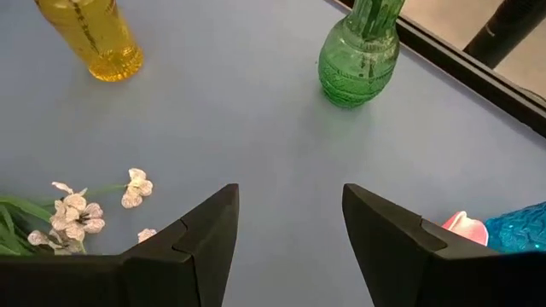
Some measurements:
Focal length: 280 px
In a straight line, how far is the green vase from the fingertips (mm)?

181 millimeters

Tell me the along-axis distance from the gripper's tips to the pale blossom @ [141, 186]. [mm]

129 millimeters

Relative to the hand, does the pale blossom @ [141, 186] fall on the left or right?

left

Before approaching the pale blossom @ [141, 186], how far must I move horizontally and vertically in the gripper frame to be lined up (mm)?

left by 130 millimeters / down by 63 millimeters

